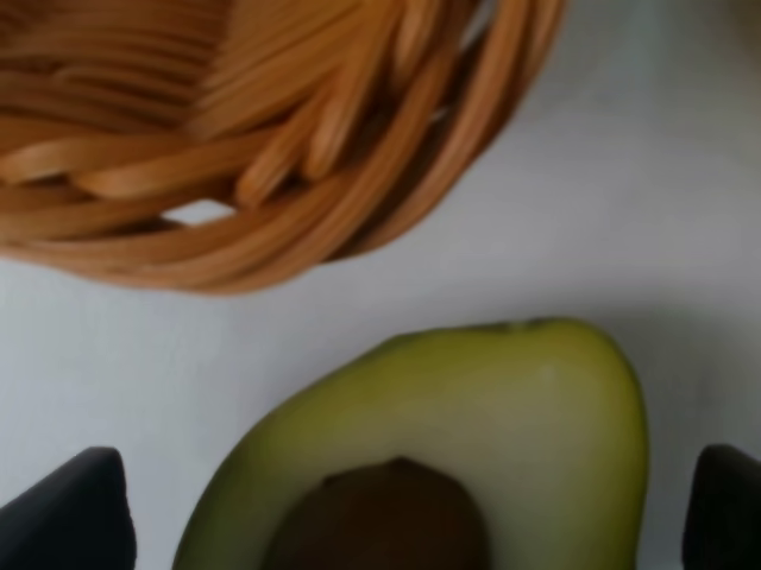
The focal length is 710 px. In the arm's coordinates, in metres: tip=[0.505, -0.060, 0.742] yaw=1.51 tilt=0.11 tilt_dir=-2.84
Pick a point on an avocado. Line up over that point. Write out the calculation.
Avocado: pixel (476, 439)
Where the gripper would land: (407, 473)
Gap right in the picture ≈ 0.011 m
Gap up in the picture ≈ 0.008 m
Picture right, in the arm's axes = (cos(yaw), sin(yaw)) = (cos(1.51), sin(1.51)) = (0.061, 0.998)
Picture up, in the arm's axes = (-sin(yaw), cos(yaw)) = (-0.998, 0.061)
Move = gap right × picture right + gap up × picture up = 0.011 × (0.061, 0.998) + 0.008 × (-0.998, 0.061) = (-0.007, 0.011) m
Goal = tip + move = (0.505, -0.060) + (-0.007, 0.011) = (0.498, -0.049) m
Distance to move = √((-0.007)² + 0.011²) = 0.013 m
Lined up before the move (within 0.02 m)? 0.013 < 0.02, so yes
